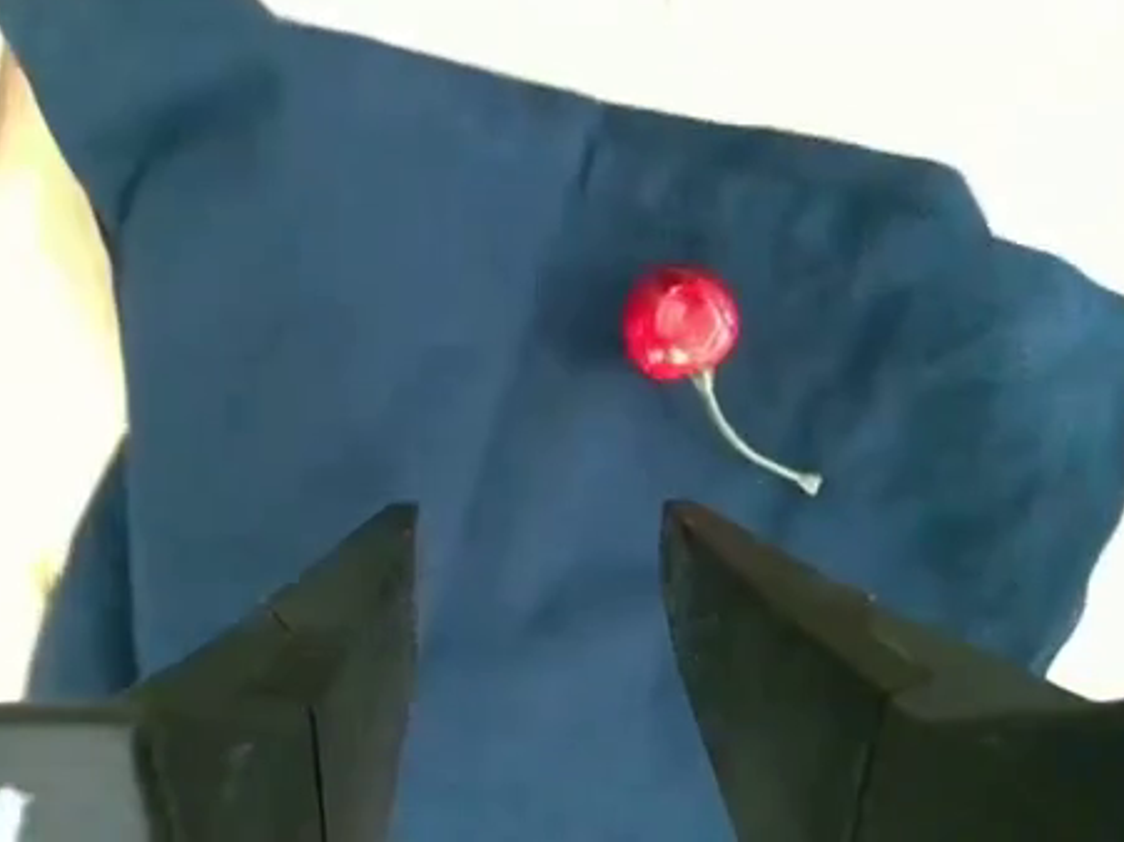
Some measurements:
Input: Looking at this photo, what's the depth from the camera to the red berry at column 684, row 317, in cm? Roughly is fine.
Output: 15 centimetres
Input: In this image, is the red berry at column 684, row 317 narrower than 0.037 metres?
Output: Yes
